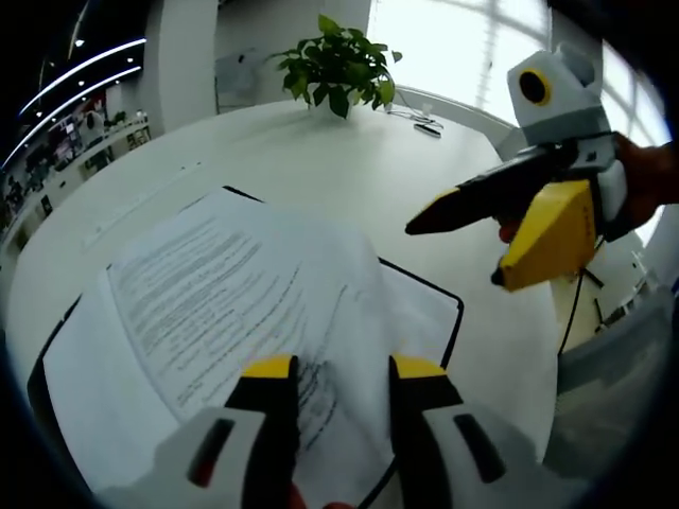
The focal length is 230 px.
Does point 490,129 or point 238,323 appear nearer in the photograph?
point 238,323

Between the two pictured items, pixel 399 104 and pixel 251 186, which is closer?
pixel 251 186

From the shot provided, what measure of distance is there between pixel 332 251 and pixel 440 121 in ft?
4.508

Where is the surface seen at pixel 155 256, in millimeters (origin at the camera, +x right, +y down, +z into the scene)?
(-182, 2, 162)

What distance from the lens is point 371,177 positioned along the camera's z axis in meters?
0.324

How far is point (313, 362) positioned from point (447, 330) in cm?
9.2

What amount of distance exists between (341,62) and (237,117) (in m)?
0.466

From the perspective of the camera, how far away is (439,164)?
422mm

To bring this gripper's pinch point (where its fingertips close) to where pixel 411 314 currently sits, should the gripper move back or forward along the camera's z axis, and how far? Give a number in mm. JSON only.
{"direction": "forward", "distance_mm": 30}

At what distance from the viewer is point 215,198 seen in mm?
239

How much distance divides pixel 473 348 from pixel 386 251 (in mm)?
119

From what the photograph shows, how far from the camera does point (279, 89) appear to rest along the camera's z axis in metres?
2.088

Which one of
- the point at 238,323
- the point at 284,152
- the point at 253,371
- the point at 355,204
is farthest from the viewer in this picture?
the point at 284,152

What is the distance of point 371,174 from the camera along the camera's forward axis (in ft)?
1.092

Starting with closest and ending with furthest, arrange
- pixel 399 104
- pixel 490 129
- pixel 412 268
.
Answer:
pixel 412 268, pixel 490 129, pixel 399 104

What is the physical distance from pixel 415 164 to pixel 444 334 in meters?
0.352

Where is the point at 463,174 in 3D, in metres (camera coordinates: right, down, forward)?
(0.258, -0.171, 0.405)

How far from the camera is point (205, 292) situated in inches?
5.71

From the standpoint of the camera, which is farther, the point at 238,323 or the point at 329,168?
the point at 329,168

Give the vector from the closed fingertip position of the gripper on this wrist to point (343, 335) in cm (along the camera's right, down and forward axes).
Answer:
(-0.3, -0.8, 1.7)

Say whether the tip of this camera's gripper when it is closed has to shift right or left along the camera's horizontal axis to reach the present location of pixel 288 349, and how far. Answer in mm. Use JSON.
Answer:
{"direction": "left", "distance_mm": 36}

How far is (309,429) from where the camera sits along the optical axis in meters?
0.090

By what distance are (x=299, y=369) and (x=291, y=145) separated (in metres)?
0.415

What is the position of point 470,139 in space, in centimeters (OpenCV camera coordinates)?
(60.1, -53.9, 82.0)

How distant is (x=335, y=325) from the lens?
0.454ft

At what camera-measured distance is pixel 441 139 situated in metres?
0.641

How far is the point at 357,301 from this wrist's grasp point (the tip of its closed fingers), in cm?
4.5
